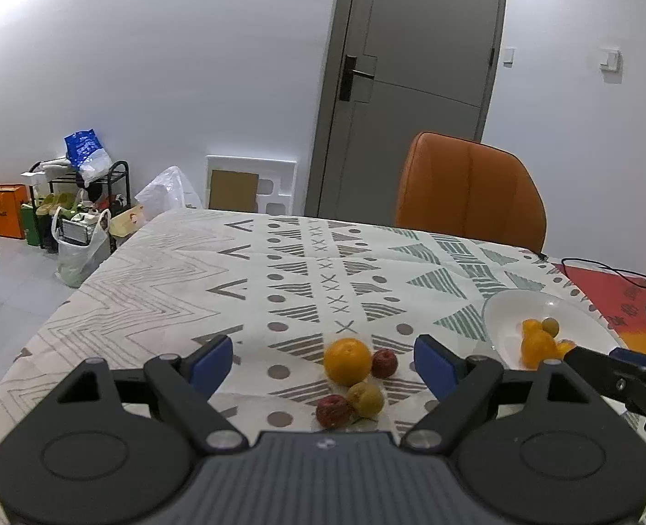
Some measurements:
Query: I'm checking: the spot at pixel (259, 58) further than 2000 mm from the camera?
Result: no
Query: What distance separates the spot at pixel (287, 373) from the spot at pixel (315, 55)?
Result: 1569 mm
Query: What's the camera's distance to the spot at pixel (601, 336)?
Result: 303 mm
